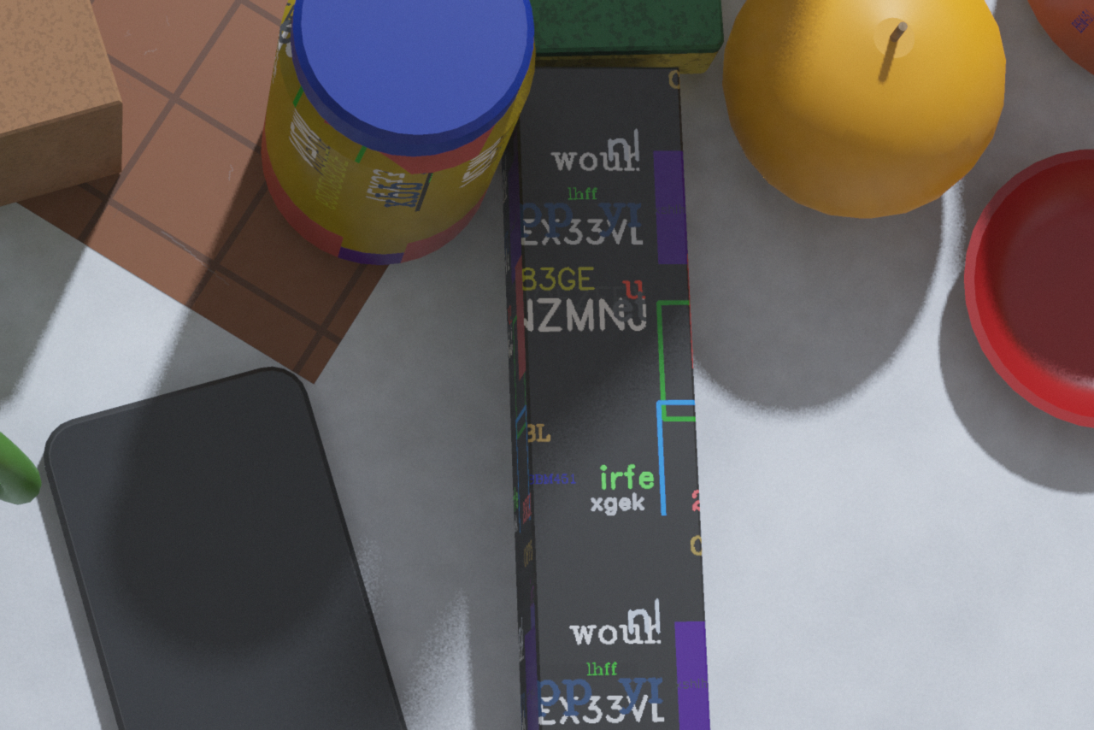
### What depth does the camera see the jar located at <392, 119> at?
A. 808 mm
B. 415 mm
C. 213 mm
A

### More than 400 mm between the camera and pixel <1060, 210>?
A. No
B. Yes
B

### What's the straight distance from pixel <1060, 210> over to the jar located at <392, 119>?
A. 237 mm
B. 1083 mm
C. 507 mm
A

